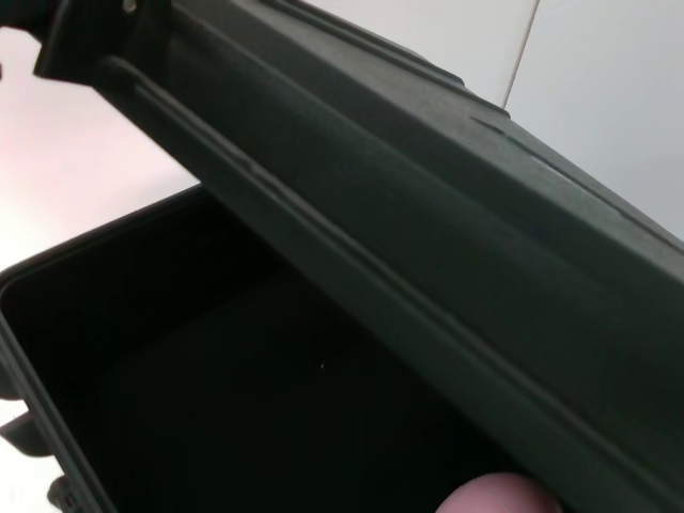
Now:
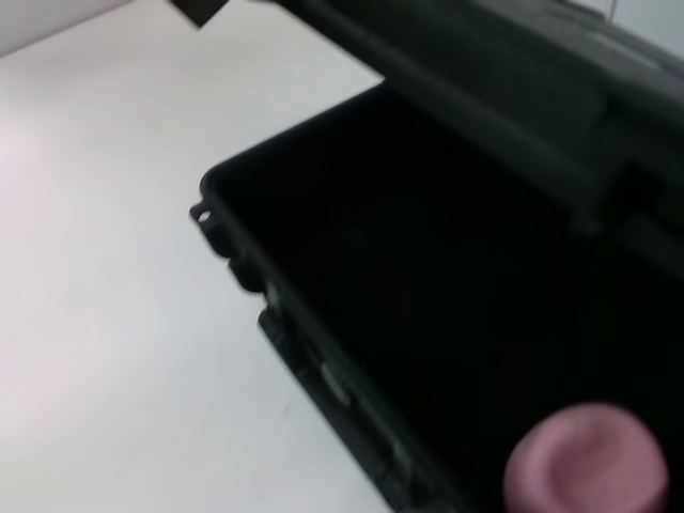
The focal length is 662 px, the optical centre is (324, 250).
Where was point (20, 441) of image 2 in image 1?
out of view
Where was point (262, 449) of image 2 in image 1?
out of view
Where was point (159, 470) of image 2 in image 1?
out of view
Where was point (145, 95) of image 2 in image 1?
out of view
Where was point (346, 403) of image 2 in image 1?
out of view
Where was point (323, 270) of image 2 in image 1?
[159, 391]
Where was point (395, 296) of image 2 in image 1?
[248, 430]
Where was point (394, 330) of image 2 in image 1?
[243, 479]
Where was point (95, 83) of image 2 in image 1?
out of view
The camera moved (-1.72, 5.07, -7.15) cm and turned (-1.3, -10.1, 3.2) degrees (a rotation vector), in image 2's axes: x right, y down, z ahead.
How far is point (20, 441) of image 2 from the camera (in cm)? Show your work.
In image 1: out of view, so can't triangulate
Depth: about 37.9 cm
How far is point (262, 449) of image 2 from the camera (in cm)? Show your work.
In image 1: out of view, so can't triangulate
Depth: about 35.1 cm
